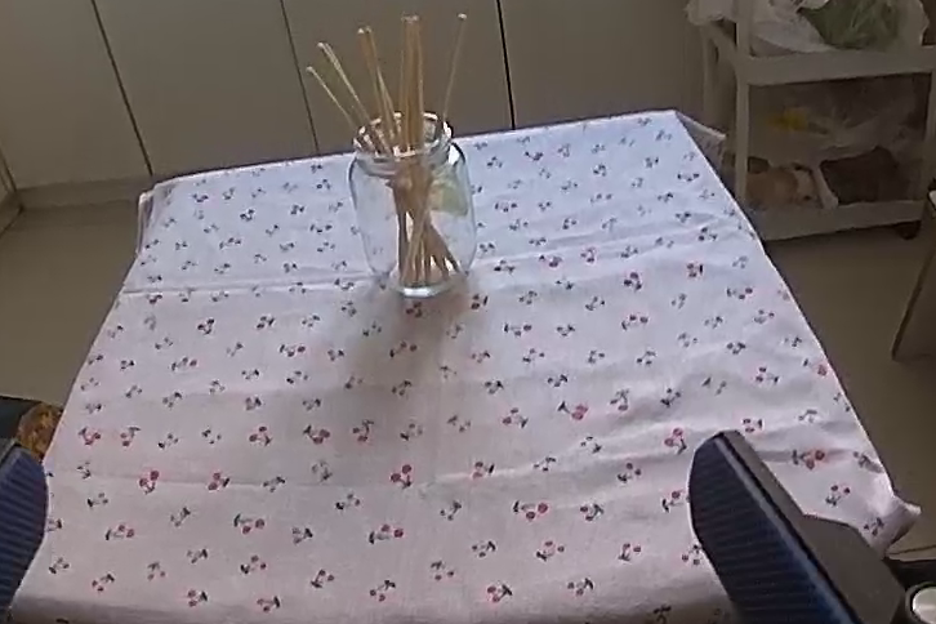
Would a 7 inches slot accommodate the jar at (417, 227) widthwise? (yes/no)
Yes
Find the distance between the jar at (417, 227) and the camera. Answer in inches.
Roughly 21.8 inches
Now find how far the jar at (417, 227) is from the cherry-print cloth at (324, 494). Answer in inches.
Roughly 7.8 inches
